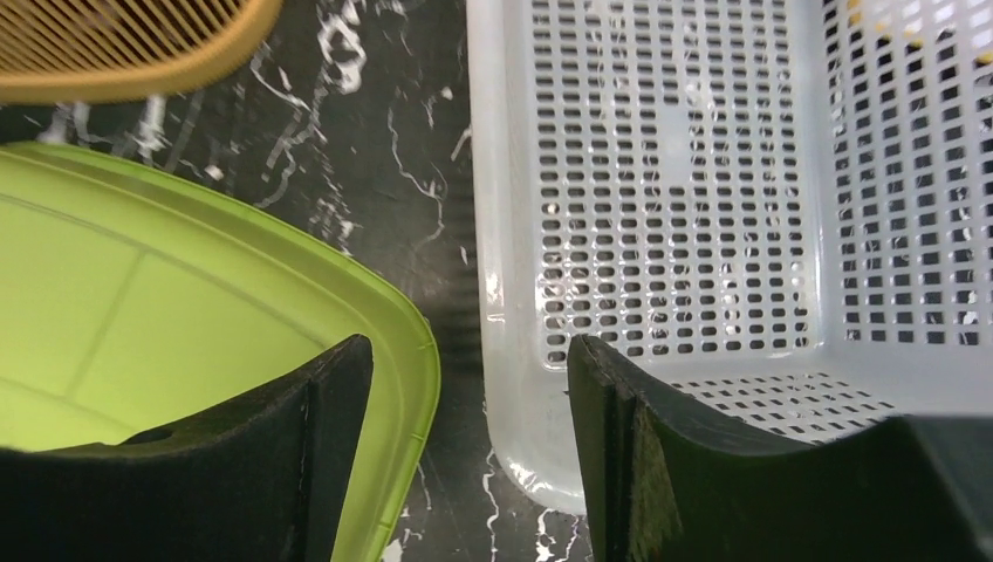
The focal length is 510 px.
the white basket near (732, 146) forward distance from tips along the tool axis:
18.3 centimeters
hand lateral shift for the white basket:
15.8 centimeters right
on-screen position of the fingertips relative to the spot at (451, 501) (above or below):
above
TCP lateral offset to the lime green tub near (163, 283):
12.0 centimeters left
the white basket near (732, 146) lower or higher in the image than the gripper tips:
higher
